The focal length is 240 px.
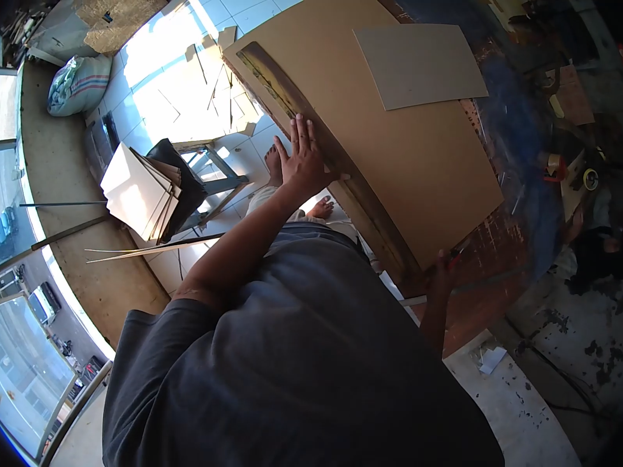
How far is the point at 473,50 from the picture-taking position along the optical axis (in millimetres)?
417

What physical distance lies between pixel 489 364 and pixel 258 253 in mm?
1020

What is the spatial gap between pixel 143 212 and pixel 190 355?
840mm

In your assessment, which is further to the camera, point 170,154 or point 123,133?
point 123,133

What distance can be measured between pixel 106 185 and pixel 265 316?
41.47 inches

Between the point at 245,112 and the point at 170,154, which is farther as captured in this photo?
the point at 245,112

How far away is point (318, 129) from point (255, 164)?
978 mm

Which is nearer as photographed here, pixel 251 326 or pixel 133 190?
pixel 251 326

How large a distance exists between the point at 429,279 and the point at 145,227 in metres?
1.006

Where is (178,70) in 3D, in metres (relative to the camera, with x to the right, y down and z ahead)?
(-0.916, -1.118, 1.167)

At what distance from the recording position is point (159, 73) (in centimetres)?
116.4

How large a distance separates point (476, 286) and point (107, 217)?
7.196 feet

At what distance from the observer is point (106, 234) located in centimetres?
135.1

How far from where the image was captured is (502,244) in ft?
1.924

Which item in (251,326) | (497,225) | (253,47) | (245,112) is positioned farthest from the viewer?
(245,112)

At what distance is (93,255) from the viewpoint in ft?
4.304

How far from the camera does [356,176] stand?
1.763ft

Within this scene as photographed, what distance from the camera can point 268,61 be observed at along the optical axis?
0.450m

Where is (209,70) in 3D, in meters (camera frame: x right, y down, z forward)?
(-0.657, -1.047, 1.175)

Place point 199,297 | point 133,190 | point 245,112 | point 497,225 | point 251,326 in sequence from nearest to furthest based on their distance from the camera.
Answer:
point 251,326, point 199,297, point 497,225, point 133,190, point 245,112

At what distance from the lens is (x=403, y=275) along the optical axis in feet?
1.998

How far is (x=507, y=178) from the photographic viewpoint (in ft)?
1.715

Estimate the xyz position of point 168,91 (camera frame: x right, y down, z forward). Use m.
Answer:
(-0.990, -0.977, 1.225)
